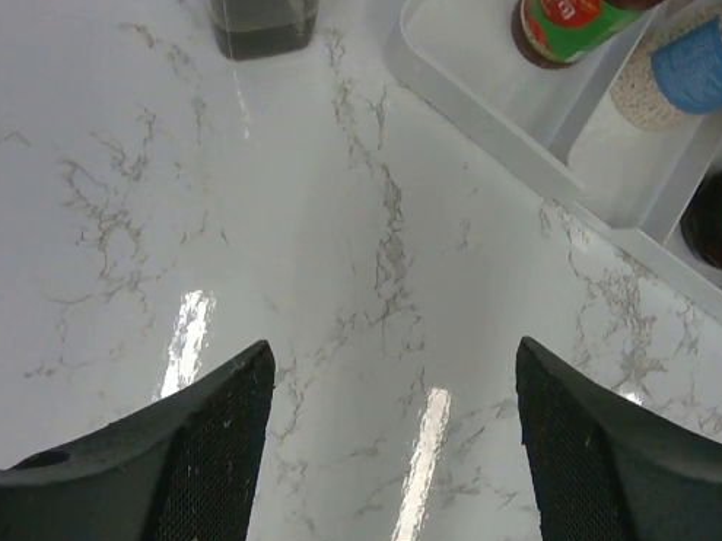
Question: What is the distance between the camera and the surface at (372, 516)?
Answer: 330 millimetres.

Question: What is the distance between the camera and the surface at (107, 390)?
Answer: 310 millimetres.

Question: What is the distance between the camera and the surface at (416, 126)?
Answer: 337 millimetres.

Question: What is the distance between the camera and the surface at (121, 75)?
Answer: 314 millimetres.

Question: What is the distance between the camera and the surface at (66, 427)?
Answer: 307 millimetres.

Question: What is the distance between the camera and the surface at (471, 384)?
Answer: 340 millimetres.

